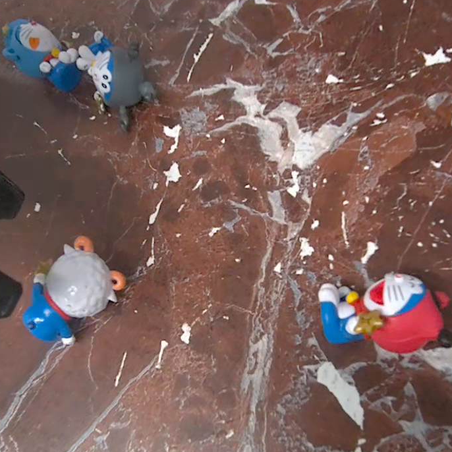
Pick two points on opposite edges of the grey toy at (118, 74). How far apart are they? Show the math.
Real span ≈ 4.7 cm
Endpoints: (96, 32), (134, 105)
Span in the image = √((134 − 96)² + (105 − 32)²) = 82 px
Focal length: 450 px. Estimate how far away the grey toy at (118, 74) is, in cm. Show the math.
Depth = focal length × real span ÷ span in the image = 450 × 4.7 ÷ 82 = 25.8 cm
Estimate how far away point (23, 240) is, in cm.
25.3
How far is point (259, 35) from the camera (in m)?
0.251
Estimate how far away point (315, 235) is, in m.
0.209
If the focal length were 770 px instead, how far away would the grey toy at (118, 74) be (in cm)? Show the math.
Depth = focal length × real span ÷ span in the image = 770 × 4.7 ÷ 82 = 44.1 cm
